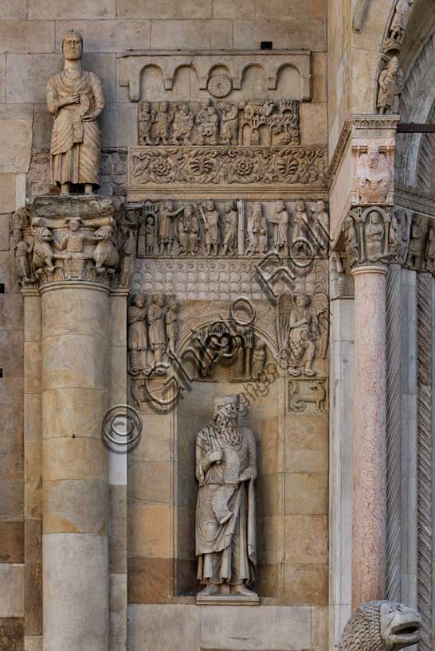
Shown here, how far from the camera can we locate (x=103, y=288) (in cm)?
2012

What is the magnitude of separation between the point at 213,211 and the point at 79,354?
190 centimetres

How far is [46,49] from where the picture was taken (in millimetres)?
20750

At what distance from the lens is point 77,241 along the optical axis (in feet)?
65.5

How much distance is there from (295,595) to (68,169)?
445 cm

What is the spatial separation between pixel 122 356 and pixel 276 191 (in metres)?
2.12

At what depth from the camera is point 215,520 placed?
20094 millimetres

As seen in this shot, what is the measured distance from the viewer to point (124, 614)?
2000 cm

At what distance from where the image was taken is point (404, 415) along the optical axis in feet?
65.0

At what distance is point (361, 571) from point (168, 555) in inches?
92.0

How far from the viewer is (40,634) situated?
20.0 meters

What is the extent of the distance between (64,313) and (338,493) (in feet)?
9.75

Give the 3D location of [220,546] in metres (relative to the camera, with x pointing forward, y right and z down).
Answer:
(20.06, 0.03, 2.02)

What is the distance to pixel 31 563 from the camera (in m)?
20.1

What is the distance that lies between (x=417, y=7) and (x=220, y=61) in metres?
2.12

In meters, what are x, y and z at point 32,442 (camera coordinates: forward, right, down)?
(20.22, -1.71, 1.08)

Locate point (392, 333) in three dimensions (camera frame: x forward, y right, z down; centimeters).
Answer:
(1939, 155, 7)

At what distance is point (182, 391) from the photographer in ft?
67.4
